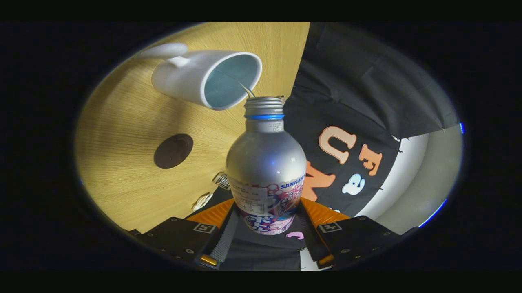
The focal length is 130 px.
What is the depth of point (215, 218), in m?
0.093
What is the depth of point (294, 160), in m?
0.094
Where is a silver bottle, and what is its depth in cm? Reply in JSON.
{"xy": [265, 165], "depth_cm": 8.7}
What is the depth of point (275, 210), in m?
0.103
